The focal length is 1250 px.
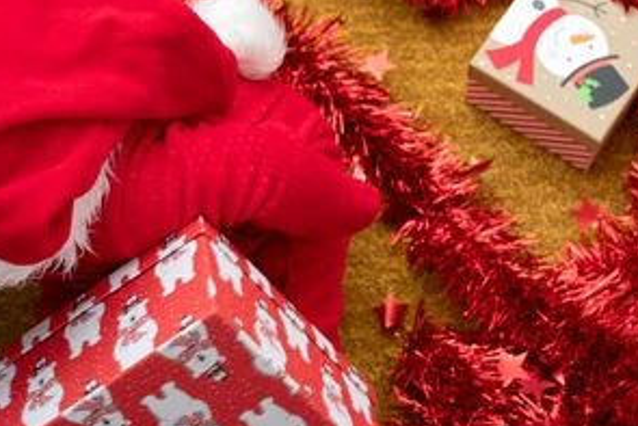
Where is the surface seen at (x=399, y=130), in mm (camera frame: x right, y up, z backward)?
(80, 83, -1256)

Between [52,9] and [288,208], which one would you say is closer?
[52,9]

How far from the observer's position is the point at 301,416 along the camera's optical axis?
91cm

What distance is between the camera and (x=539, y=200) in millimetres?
1288

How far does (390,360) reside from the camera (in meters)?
1.24

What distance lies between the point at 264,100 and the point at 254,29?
0.06m

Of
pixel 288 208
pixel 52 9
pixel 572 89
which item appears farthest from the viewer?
pixel 572 89

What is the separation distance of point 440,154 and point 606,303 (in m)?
0.22

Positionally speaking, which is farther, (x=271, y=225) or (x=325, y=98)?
(x=325, y=98)

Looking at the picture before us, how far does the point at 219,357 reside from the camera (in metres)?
0.87

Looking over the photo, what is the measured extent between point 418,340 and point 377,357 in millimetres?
57

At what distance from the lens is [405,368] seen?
121 cm

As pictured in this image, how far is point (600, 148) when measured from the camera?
1.26 m

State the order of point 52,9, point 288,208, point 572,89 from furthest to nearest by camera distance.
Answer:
point 572,89
point 288,208
point 52,9

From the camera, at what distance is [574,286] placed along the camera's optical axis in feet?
3.96

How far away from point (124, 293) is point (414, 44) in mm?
545

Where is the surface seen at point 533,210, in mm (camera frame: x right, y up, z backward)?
(220, 2, -1284)

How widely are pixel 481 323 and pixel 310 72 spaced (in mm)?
302

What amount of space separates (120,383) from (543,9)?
0.62 metres

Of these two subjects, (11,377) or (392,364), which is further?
(392,364)

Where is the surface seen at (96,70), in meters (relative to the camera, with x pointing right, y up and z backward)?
(-0.15, 0.10, -0.85)

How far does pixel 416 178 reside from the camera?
1.25 meters

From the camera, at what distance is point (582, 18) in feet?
4.11
